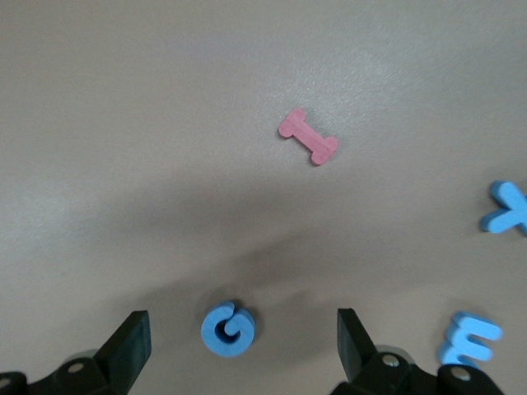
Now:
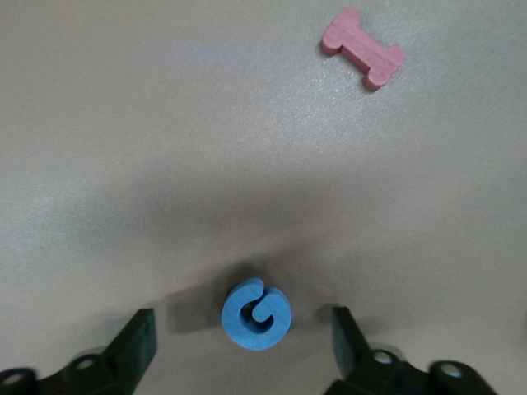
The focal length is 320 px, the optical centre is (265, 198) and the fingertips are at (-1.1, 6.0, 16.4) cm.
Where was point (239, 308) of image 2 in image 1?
[215, 324]
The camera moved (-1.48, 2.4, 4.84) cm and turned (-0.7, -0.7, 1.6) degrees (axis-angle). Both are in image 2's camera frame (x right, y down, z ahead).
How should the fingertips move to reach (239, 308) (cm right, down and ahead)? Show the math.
Same point in image 1: (215, 324)
Lens distortion: small, but there's too little parallax to triangulate reliably
Depth by eye: about 14.0 cm
Right of the camera = (x - centre x) * depth / focal length = (239 - 265) * 14.0 / 320 = -1.1 cm
Down from the camera = (y - centre y) * depth / focal length = (308 - 198) * 14.0 / 320 = 4.8 cm
Offset = (right, down, depth) - fingertips = (-1.1, 4.8, 14.0) - (-1.1, 6.0, 16.4) = (0.0, -1.2, -2.4) cm
Between the fingers? maybe
